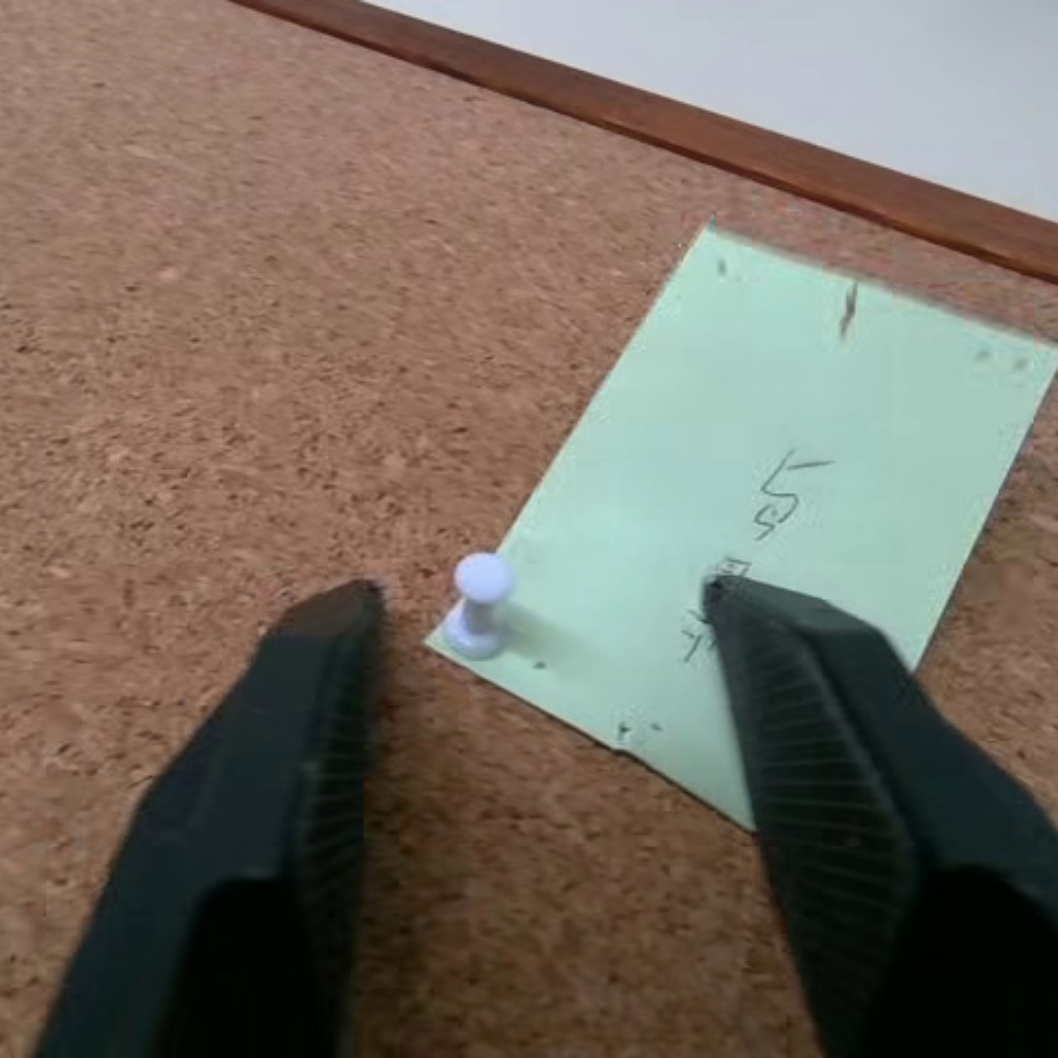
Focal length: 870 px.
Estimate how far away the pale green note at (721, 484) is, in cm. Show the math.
Real size ≈ 5.1 cm
Endpoints: (588, 409), (941, 609)
Size in the image = √((941 - 588)² + (609 - 409)²) = 406 px
Distance = focal length × real size / size in the image = 870 × 5.1 / 406 = 10.9 cm
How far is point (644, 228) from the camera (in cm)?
16.6
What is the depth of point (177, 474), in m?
0.122
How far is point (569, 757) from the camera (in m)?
0.098
